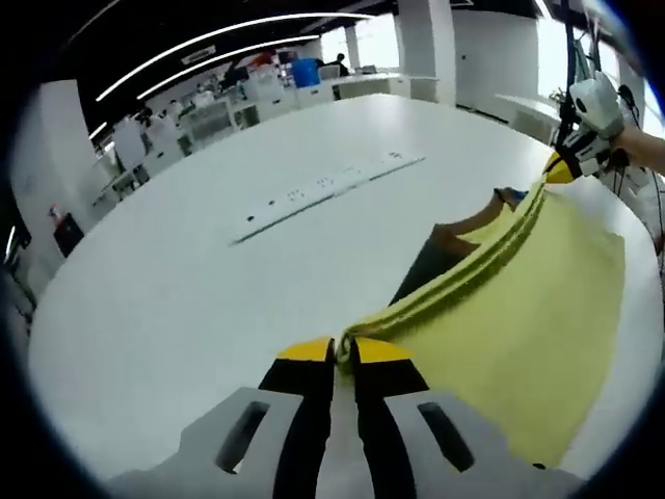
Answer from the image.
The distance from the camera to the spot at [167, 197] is 36 centimeters.
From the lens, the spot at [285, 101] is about 173 centimeters away.
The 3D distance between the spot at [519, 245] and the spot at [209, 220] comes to 36 centimeters.
